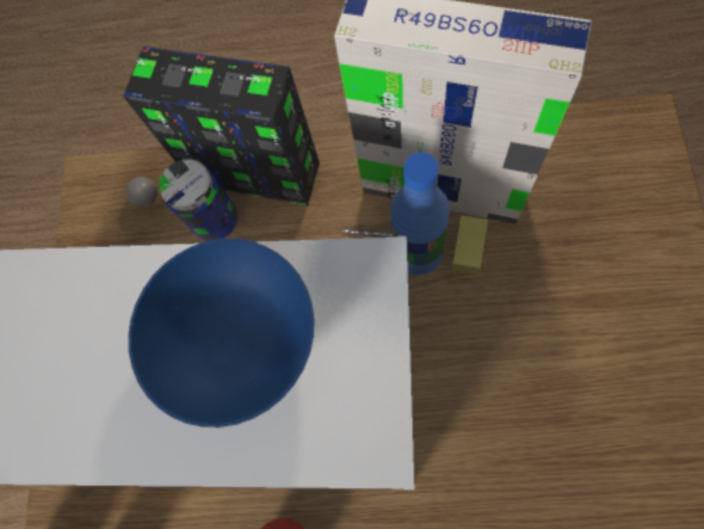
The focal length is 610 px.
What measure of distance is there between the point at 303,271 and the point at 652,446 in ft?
1.40

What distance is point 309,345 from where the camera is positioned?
18.90 inches

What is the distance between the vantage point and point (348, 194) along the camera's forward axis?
0.78 meters

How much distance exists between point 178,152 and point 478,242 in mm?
372

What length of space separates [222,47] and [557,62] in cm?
171.7

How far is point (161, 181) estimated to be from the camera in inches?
26.82

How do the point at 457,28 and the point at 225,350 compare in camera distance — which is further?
the point at 225,350

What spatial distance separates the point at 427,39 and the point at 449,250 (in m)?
0.32

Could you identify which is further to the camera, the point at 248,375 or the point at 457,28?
the point at 248,375

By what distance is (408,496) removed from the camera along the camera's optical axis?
66.8 centimetres

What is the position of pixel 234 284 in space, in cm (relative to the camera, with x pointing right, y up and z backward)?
(-10.5, -1.7, -54.2)

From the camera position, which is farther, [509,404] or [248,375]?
[509,404]

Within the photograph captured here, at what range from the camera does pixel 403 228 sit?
24.04 inches

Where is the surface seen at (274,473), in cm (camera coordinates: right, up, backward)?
(-6.4, -17.1, -50.0)

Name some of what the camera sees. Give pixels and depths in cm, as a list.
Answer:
- ball (142, 191): 77.2 cm
- bowl (220, 333): 53.6 cm
- box (456, 93): 52.0 cm

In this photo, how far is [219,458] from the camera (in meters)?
0.51

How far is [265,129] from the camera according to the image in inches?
23.86

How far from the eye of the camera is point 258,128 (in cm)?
60.7
